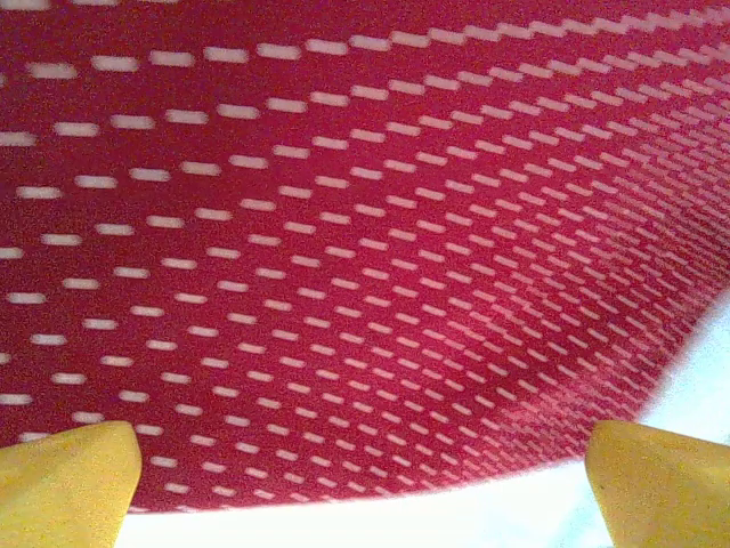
Find out if pixel (426, 360) is farther than 100 millimetres from the camera
[A] Yes
[B] No
A
Tell me if pixel (697, 167) is nearer to the camera than 300 millimetres.
[A] No
[B] Yes
B
what's the real distance pixel (697, 167) to pixel (625, 90)
[A] 147 millimetres
[B] 80 millimetres
B
So how far away from us is pixel (594, 30) in this picture?
[A] 156 millimetres
[B] 310 millimetres
A
between pixel (34, 467) and pixel (625, 90) which is further from camera
[A] pixel (34, 467)
[B] pixel (625, 90)
B
Depth check: which is nearer the camera, pixel (285, 140) or pixel (319, 277)?
[A] pixel (285, 140)
[B] pixel (319, 277)
A
